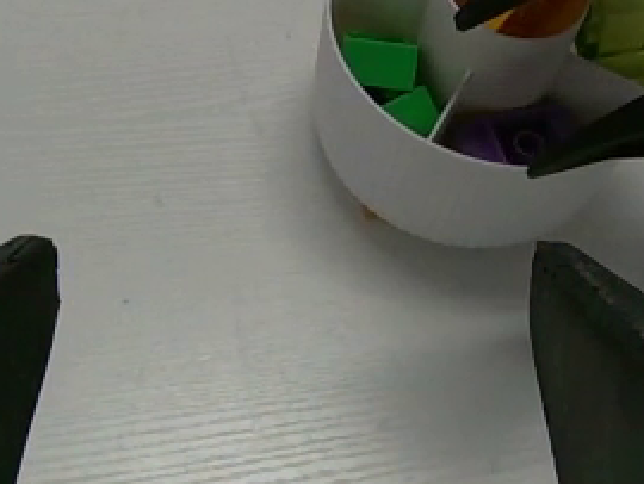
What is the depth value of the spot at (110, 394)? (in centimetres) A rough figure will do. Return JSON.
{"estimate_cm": 40}
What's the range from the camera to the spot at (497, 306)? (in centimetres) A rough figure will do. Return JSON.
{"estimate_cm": 44}
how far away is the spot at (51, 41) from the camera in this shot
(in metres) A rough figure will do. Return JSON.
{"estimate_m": 0.48}
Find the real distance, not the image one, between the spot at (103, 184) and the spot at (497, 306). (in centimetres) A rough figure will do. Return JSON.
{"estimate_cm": 19}
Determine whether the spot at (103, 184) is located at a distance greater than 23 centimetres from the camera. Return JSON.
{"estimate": true}
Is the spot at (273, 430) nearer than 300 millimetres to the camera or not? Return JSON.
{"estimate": false}
